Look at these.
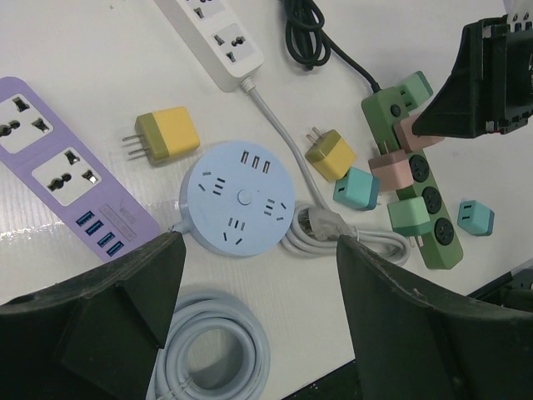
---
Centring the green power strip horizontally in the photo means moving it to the left.
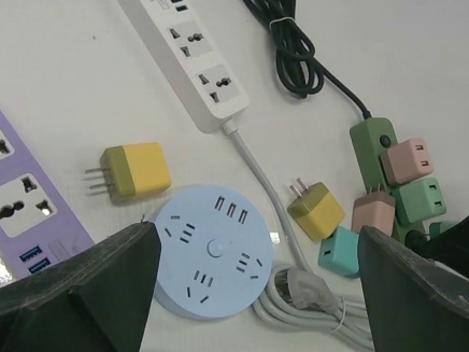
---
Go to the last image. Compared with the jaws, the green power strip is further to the right in the image.
